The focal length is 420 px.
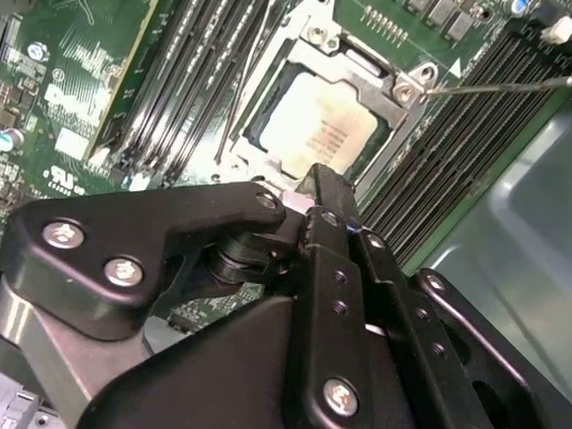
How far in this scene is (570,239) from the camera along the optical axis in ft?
0.535

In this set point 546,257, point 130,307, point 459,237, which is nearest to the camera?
point 130,307

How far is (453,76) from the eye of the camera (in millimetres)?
191

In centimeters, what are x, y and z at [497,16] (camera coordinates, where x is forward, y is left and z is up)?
(18.0, -9.2, 8.6)

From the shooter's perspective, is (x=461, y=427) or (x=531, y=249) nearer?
(x=461, y=427)

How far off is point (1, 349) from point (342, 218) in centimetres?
9.0

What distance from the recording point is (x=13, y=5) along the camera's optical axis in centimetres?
14.8

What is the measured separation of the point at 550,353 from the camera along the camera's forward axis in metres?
0.145

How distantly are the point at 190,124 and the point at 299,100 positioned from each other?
5.3 centimetres

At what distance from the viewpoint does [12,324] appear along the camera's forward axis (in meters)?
0.071

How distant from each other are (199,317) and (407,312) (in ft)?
0.605

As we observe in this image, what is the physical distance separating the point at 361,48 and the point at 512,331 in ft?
0.434

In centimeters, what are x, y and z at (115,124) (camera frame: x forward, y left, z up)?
(18.4, 7.4, 3.9)

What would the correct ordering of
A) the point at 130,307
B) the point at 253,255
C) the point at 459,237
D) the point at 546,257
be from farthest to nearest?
the point at 459,237, the point at 546,257, the point at 253,255, the point at 130,307

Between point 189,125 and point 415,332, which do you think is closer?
point 415,332

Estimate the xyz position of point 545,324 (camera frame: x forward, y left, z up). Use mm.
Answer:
(152, -96, -41)

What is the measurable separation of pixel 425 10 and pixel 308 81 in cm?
5.8

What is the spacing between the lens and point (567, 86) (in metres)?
0.190

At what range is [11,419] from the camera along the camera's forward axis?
228mm

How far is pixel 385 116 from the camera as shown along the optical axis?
0.632ft

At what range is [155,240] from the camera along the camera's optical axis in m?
0.079

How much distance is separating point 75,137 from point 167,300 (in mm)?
142

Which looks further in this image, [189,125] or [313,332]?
[189,125]
